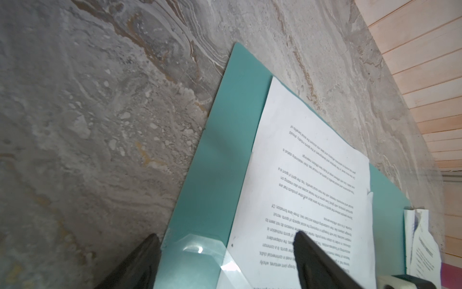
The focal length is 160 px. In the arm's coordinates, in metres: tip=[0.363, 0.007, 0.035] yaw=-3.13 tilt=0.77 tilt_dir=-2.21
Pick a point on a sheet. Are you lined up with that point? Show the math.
Sheet: pixel (305, 187)
Spot straight below the gripper: (206, 230)
Error right in the image ≈ 0.114 m
Error up in the image ≈ 0.022 m
Image right, in the arm's axes = (cos(yaw), sin(yaw)) = (cos(-3.13), sin(-3.13)) = (-1.000, -0.012)
Image up, in the arm's axes = (-sin(yaw), cos(yaw)) = (0.012, -1.000)
Move = error right × image right + error up × image up = 0.114 × (-1.000, -0.012) + 0.022 × (0.012, -1.000) = (-0.114, -0.023) m
Goal = tip + move = (0.363, 0.007) + (-0.114, -0.023) = (0.249, -0.016) m
Length of the move = √((-0.114)² + (-0.023)²) = 0.116 m
Lined up (within 0.02 m)? 0.116 ≥ 0.02, so no
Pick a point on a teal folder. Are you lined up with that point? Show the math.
Teal folder: pixel (202, 216)
Spot straight below the gripper: (206, 230)
Error right in the image ≈ -0.004 m
Error up in the image ≈ 0.010 m
Image right, in the arm's axes = (cos(yaw), sin(yaw)) = (cos(-3.13), sin(-3.13)) = (-1.000, -0.012)
Image up, in the arm's axes = (-sin(yaw), cos(yaw)) = (0.012, -1.000)
Move = error right × image right + error up × image up = -0.004 × (-1.000, -0.012) + 0.010 × (0.012, -1.000) = (0.004, -0.010) m
Goal = tip + move = (0.363, 0.007) + (0.004, -0.010) = (0.367, -0.003) m
Length of the move = √(0.004² + (-0.010)²) = 0.011 m
Lined up (within 0.02 m)? 0.011 < 0.02, so yes
